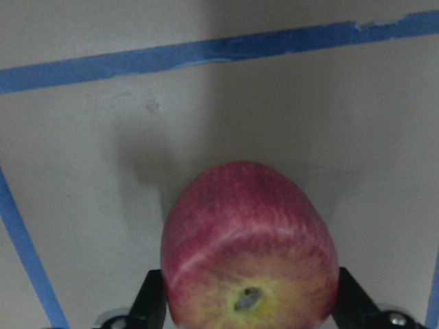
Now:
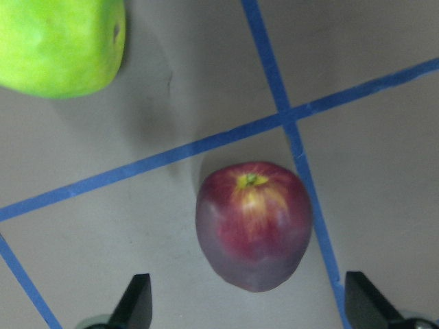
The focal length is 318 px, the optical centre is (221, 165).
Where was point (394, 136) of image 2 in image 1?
[149, 153]
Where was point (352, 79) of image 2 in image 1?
[69, 45]
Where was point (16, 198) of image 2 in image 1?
out of view
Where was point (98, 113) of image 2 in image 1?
out of view
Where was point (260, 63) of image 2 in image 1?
out of view
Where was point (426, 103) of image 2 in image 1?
[201, 112]
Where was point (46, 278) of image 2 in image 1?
out of view
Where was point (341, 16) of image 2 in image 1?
out of view
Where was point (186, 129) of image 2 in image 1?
out of view
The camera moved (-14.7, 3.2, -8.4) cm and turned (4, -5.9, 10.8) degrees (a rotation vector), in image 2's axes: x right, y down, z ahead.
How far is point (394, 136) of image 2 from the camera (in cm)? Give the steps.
In image 1: (149, 153)
Lens distortion: small
With the camera's turn undone = (149, 153) rotated by (-4, 5.9, -10.8) degrees = (184, 186)
Parallax in x = 184 − 394 = -210 px
Pixels from centre = 184 − 221 = -37 px
Depth = (focal length × move right − pixels from centre × move ahead) / parallax = (318 × (-14.7) − (-37) × (-8.4)) / (-210) = (-4674.6 − 310.8) / (-210) = -4985.4 / (-210) = 23.7 cm
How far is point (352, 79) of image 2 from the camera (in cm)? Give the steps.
In image 1: (69, 45)
Lens distortion: small
With the camera's turn undone = (69, 45) rotated by (-4, 5.9, -10.8) degrees = (94, 100)
Parallax in x = 94 − 352 = -258 px
Pixels from centre = 94 − 221 = -127 px
Depth = (focal length × move right − pixels from centre × move ahead) / parallax = (318 × (-14.7) − (-127) × (-8.4)) / (-258) = (-4674.6 − 1066.8) / (-258) = -5741.4 / (-258) = 22.3 cm
